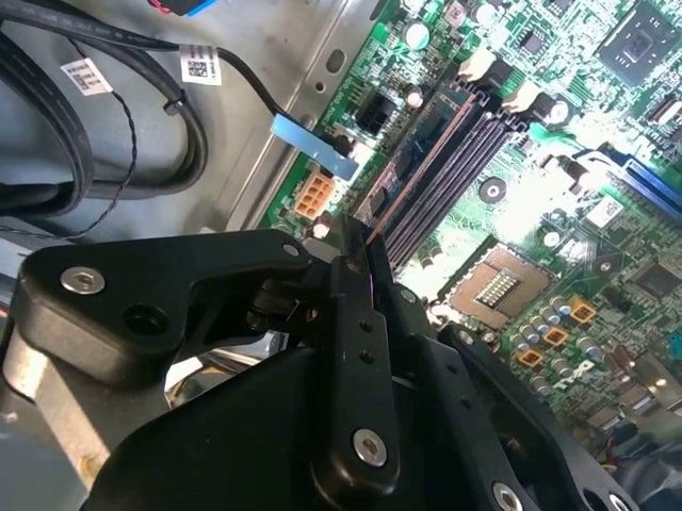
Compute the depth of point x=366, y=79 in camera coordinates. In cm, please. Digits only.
16.0
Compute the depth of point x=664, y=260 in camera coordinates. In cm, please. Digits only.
20.4
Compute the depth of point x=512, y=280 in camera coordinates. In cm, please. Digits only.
20.8
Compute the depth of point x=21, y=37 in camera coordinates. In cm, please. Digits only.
16.0
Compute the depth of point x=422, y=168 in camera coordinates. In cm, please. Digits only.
17.2
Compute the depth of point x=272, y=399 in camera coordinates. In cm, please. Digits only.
7.2
